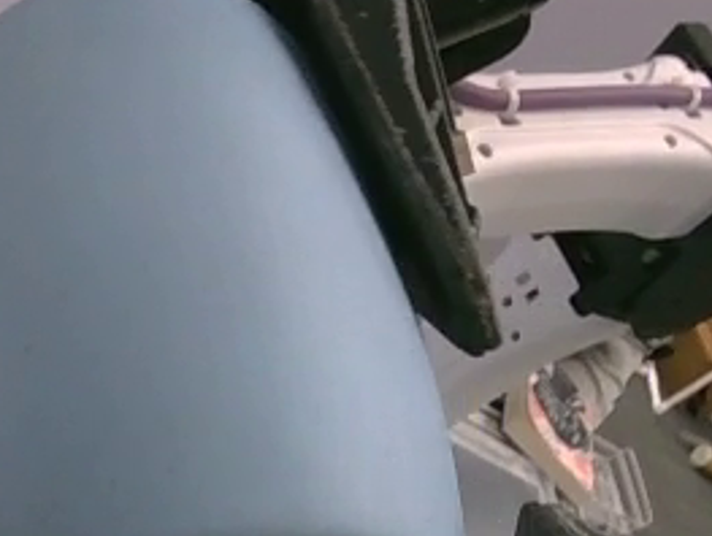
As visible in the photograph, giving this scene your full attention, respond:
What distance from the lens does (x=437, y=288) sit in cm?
16.0

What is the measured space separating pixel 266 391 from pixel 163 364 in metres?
0.013

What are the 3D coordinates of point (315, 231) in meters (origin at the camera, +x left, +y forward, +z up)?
(0.006, 0.144, 0.005)

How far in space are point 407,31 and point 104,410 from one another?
8.8cm

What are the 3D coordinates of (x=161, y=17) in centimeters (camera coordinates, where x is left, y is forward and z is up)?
(3.0, 16.6, 3.8)

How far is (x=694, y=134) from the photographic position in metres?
0.449

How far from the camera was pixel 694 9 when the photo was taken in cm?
86.8

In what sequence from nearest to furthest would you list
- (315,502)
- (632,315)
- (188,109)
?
(315,502) → (188,109) → (632,315)

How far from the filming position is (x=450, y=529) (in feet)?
0.417

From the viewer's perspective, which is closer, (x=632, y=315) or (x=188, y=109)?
(x=188, y=109)

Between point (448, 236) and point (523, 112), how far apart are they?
271mm

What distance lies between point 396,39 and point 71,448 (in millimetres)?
89

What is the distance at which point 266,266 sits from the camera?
0.444 feet

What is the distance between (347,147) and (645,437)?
387.2 centimetres

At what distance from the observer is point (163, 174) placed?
0.142m

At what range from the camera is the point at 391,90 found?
0.170 meters

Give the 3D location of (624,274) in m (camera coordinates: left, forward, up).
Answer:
(-0.124, 0.512, -0.005)

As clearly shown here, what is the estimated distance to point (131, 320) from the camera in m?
0.127

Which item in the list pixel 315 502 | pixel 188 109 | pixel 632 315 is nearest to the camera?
pixel 315 502

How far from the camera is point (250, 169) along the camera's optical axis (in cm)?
14.7

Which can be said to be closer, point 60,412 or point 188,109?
point 60,412

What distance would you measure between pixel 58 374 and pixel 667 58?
0.407 metres
